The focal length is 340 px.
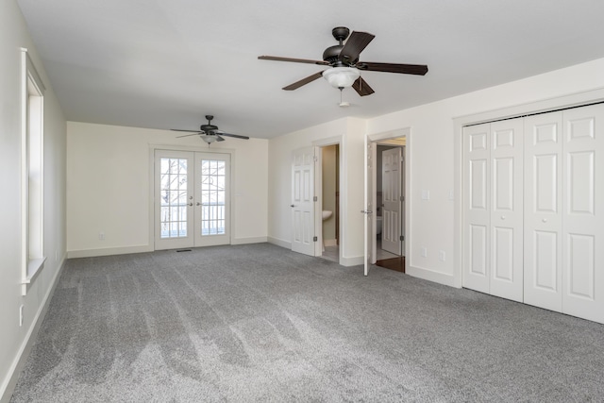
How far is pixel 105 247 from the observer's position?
622 cm

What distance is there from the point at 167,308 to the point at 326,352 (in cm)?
181

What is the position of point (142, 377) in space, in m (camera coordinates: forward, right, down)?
(2.13, -1.01, 1.12)

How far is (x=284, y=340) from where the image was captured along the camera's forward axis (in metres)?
2.69

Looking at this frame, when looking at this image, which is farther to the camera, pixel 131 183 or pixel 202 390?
pixel 131 183

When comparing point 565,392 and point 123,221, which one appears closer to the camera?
point 565,392

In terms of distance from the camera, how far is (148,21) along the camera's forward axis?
2.41 m

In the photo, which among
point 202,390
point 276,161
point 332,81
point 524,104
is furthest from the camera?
point 276,161

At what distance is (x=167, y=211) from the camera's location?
270 inches

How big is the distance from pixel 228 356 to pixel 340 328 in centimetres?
99

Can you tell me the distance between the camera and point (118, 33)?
2604 millimetres

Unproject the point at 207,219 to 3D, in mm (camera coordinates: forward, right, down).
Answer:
(7293, -2057, 389)

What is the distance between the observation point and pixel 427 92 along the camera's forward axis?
4000 millimetres

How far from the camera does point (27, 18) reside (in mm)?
2379

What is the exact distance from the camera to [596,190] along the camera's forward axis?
3084 mm

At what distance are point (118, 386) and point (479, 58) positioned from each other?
374cm

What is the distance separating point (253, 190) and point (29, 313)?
538 cm

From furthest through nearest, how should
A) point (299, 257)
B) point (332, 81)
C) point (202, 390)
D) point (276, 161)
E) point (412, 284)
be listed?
point (276, 161) → point (299, 257) → point (412, 284) → point (332, 81) → point (202, 390)

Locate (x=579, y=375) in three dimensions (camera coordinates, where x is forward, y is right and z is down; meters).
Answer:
(2.19, 1.81, 1.13)

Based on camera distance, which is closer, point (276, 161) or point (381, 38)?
point (381, 38)

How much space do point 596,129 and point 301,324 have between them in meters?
3.23

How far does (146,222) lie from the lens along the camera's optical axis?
21.7ft

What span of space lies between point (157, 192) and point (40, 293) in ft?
12.4
